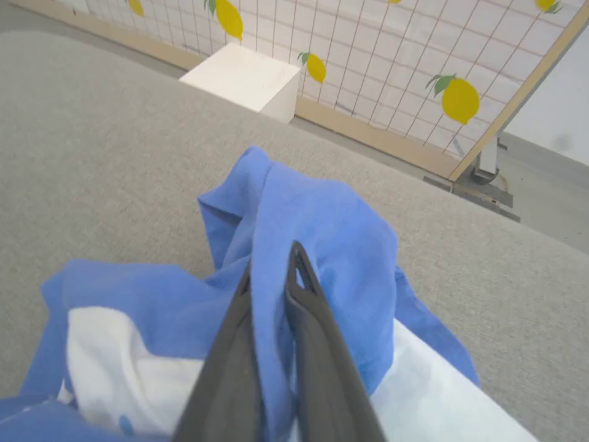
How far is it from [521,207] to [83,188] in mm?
977

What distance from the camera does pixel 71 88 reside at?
0.31 metres

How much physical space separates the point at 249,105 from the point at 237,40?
0.28 meters

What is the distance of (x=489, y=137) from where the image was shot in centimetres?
70.9

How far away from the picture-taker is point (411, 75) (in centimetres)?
68.8

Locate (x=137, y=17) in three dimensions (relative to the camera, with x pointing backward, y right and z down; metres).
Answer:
(-0.898, -0.496, -0.646)

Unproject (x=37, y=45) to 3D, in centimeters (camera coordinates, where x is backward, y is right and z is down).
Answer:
(-35.9, -34.1, -23.4)

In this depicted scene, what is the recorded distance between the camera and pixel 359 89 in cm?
76.3

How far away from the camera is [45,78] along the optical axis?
31.3 centimetres

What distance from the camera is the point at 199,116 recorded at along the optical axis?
1.014 feet

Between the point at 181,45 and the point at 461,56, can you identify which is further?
the point at 181,45

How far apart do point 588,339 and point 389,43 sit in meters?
0.63

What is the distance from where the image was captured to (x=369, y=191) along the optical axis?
0.28 m

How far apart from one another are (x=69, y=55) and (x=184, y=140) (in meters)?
0.23

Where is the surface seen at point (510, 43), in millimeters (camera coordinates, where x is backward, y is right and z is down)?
(-570, 394, -323)

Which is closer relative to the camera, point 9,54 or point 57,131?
point 57,131

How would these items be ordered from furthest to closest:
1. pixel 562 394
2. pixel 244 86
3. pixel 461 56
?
pixel 244 86, pixel 461 56, pixel 562 394

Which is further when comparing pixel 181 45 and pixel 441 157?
pixel 181 45

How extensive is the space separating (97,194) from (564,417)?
0.36 m

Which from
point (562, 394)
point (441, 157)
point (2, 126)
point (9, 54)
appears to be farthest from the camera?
point (441, 157)

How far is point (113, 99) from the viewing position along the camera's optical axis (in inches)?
11.97

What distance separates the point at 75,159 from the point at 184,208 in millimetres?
114

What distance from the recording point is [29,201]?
0.705 feet
